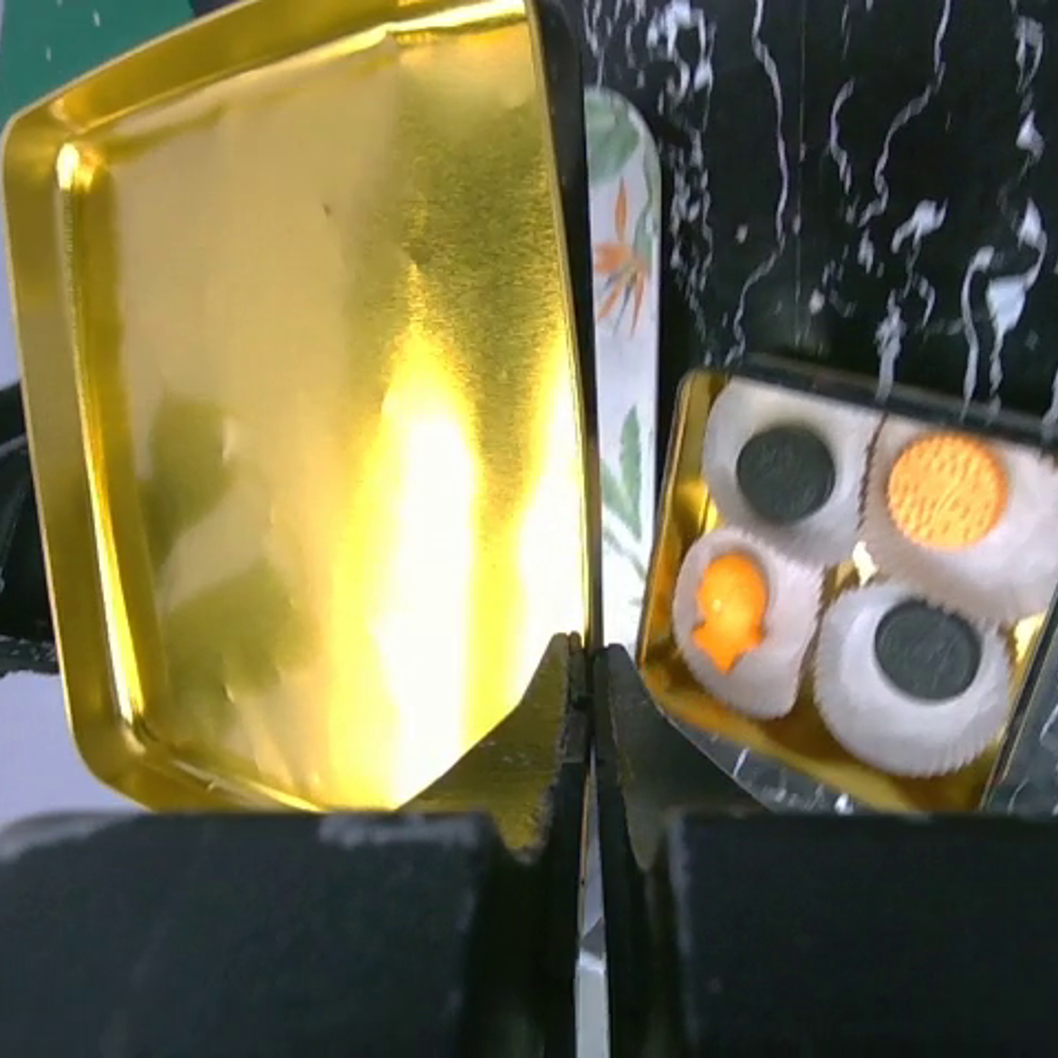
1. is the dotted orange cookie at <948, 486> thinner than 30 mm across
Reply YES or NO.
NO
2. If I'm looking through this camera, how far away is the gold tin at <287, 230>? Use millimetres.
182 mm
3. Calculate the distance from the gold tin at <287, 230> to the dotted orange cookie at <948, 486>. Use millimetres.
276 mm
